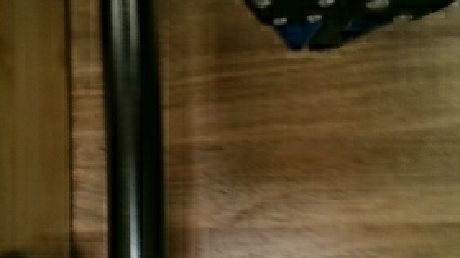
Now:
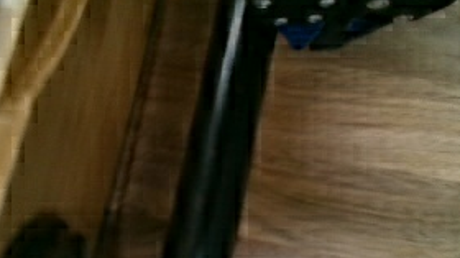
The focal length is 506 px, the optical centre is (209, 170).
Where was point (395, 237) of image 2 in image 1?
[202, 199]
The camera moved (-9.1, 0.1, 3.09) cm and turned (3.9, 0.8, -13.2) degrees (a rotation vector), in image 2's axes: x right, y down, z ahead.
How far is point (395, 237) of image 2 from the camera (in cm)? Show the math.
Match in image 1: (202, 199)
Lens distortion: small
Corrected for the turn = (202, 199) rotated by (-3.9, -0.8, 13.2) degrees = (184, 230)
Parallax in x = 184 − 395 = -211 px
Pixels from centre = 184 − 209 = -25 px
Depth = (focal length × move right − pixels from centre × move ahead) / parallax = (506 × (-9.1) − (-25) × 3.09) / (-211) = (-4604.6 − (-77.25)) / (-211) = -4527.35 / (-211) = 21.5 cm
